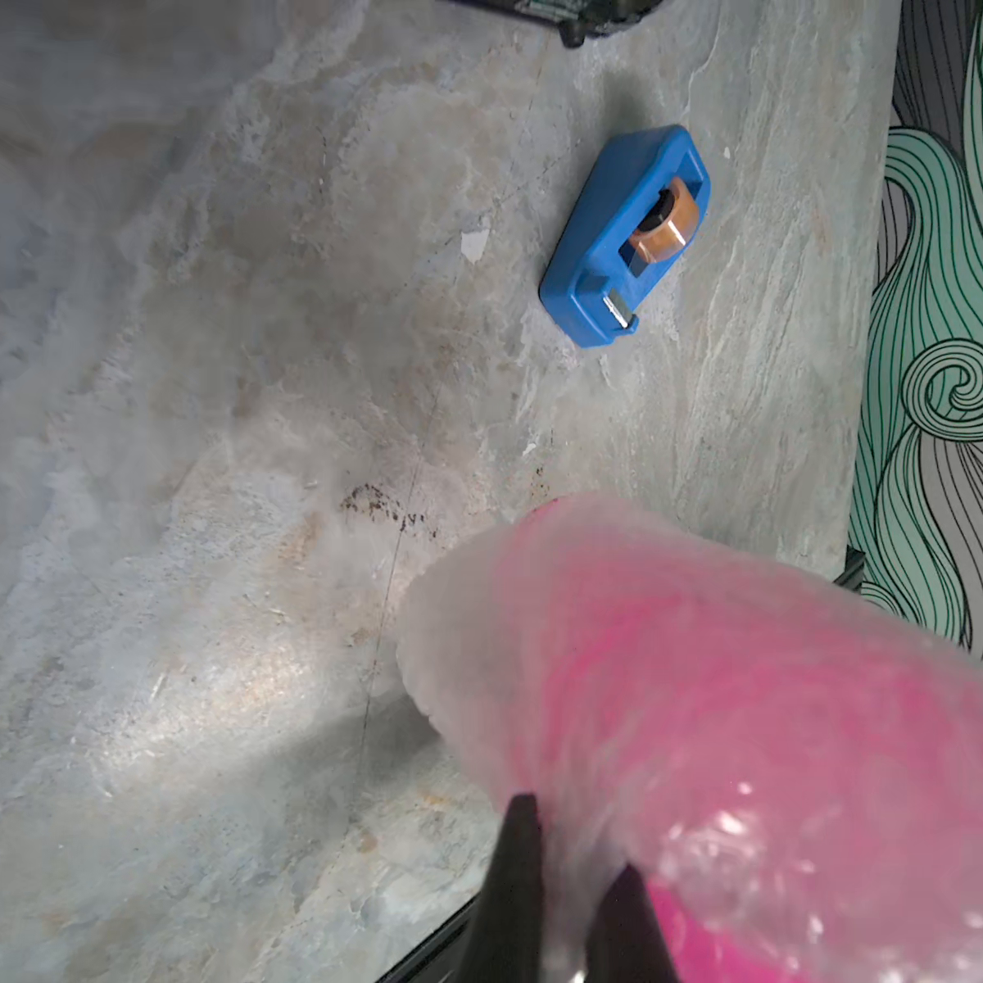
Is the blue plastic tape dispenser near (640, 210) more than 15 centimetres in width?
no

